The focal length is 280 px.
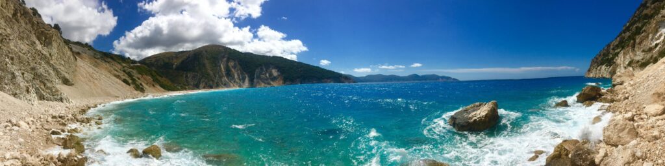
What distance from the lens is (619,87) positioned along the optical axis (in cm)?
3356

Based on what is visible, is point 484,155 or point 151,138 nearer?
point 484,155

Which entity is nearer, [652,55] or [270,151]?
[270,151]

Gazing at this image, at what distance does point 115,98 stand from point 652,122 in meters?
86.0

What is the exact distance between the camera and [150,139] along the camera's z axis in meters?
24.4

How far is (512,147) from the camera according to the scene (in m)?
20.1

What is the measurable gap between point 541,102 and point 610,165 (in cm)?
3430

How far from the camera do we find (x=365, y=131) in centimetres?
2798

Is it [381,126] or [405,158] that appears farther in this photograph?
[381,126]

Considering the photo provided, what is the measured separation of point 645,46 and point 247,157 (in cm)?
10533

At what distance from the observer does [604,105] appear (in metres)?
27.9

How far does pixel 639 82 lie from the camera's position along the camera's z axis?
1142 inches

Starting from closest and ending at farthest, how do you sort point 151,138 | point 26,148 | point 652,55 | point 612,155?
1. point 612,155
2. point 26,148
3. point 151,138
4. point 652,55

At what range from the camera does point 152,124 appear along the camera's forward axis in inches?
1278

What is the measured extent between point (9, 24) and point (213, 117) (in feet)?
109

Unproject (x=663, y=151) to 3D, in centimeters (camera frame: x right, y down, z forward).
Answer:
(1361, 282, 1166)

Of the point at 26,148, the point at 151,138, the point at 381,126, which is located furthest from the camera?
the point at 381,126

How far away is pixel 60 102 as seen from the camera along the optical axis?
40.8 m

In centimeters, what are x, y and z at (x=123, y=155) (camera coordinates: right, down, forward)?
(-1420, 491, 1922)

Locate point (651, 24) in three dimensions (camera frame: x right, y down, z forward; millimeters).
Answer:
(78664, -14354, 70000)

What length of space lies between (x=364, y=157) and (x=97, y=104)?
177ft

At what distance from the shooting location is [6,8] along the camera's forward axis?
42.4 m

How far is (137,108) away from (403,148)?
47.8 m
